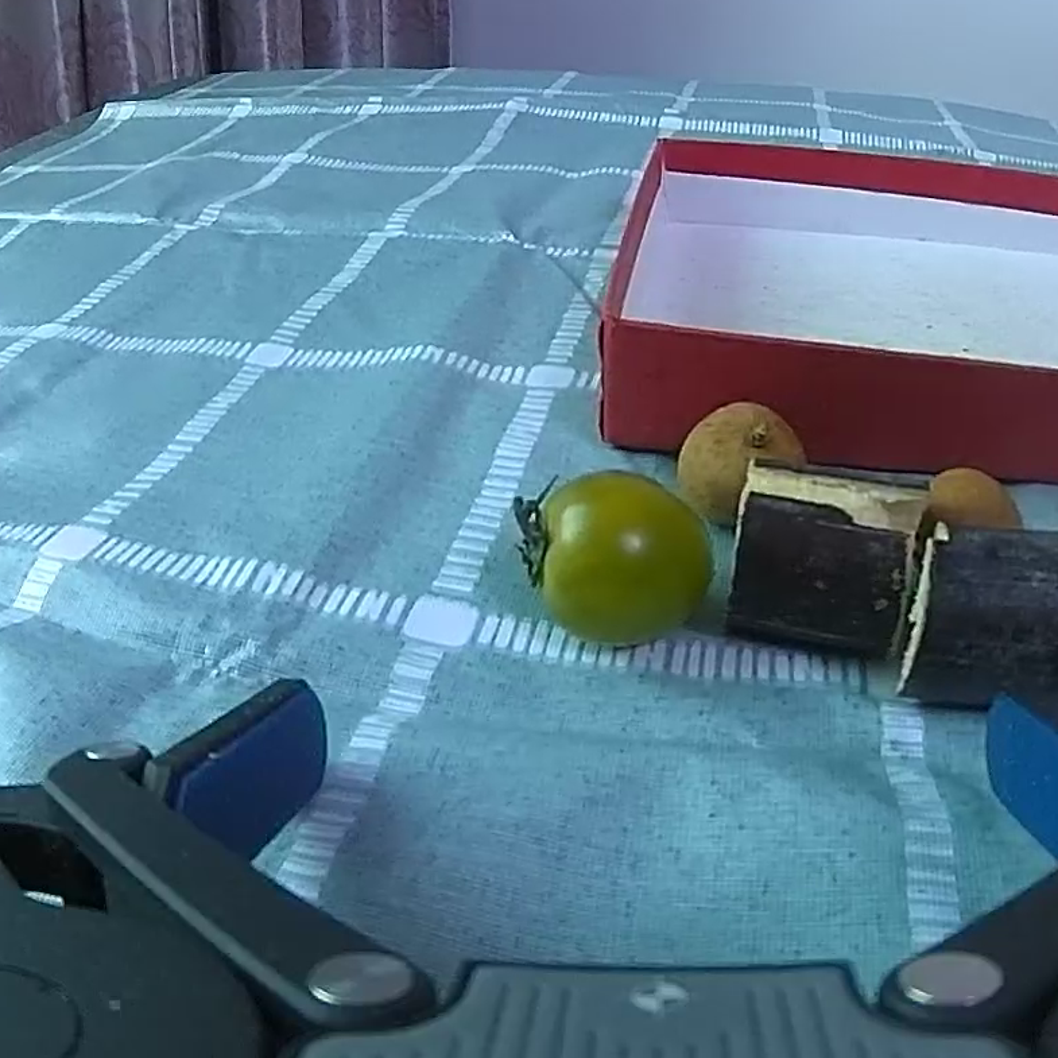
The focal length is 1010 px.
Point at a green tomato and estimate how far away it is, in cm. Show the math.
Position in the image: (615, 551)
Endpoints: (536, 587), (703, 526)
Apparent size = sqrt((703 - 536)^2 + (587 - 526)^2) = 178 px
Physical size ≈ 3.3 cm
Depth = focal length * physical size / apparent size = 1010 * 3.3 / 178 = 18.7 cm
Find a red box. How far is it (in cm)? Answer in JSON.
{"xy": [929, 314], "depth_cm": 33.0}
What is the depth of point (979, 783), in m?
0.159
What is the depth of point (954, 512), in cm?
18.6
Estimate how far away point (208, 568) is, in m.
0.198
